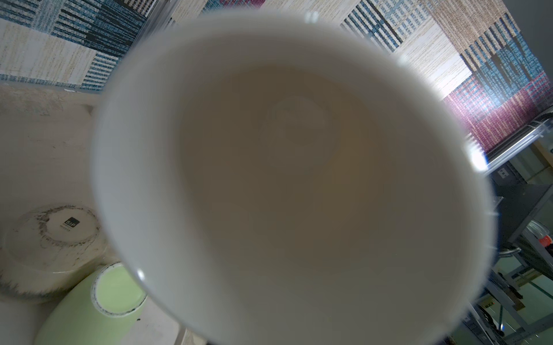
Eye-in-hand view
Estimate how far from the lens point 78,245 is. [millimeters] It's roughly 224mm from the lens.
how far away is point 113,14 from the camera in this shot
[millimeters] It's roughly 501mm from the lens.
Give me the depth of point 416,45. [millimeters] I'd estimate 542mm.
I'd like the distance from the camera to point 131,304. [millimeters] Around 212mm.
How far does the camera sit from point 43,57, in millimeters? The depth is 445mm.
Distance from point 63,39 to point 131,304, in millimeters? Around 585mm.
